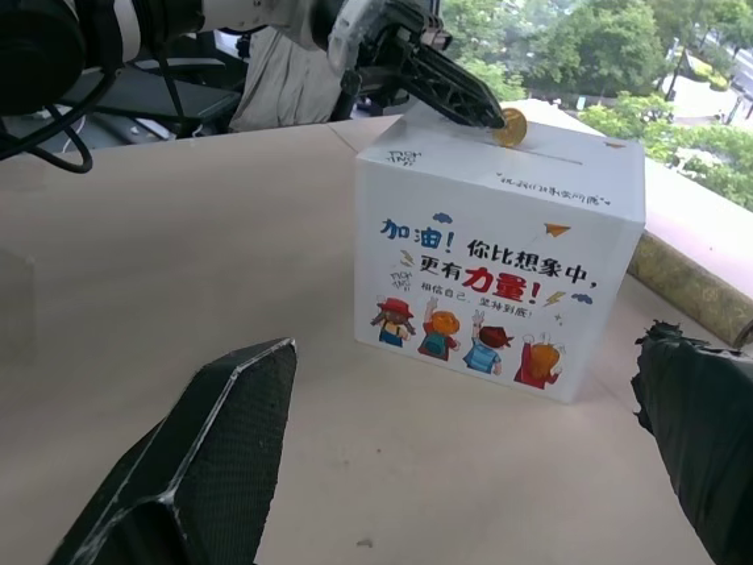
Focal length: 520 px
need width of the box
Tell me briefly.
Approximately 156 mm.

